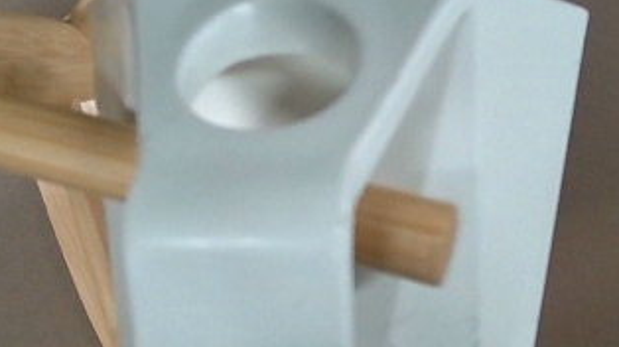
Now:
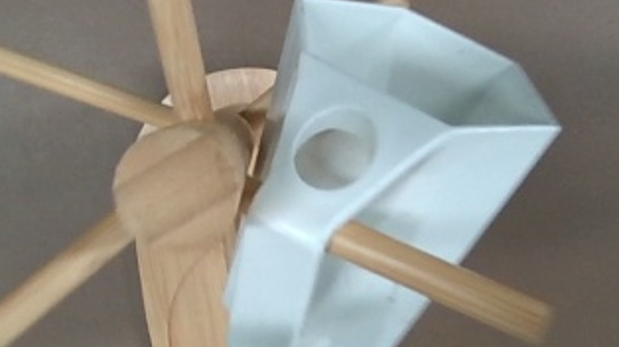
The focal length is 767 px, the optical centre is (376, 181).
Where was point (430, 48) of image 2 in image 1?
moved
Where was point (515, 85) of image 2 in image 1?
moved
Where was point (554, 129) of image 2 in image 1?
moved
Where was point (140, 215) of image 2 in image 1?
moved
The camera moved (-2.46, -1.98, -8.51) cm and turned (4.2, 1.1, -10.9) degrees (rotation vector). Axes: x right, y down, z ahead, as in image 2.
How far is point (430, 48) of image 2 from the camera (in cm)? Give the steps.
Same point in image 1: it moved, so can't triangulate
Depth ≈ 21.8 cm
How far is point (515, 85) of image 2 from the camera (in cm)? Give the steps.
Same point in image 1: it moved, so can't triangulate
Depth ≈ 21.1 cm
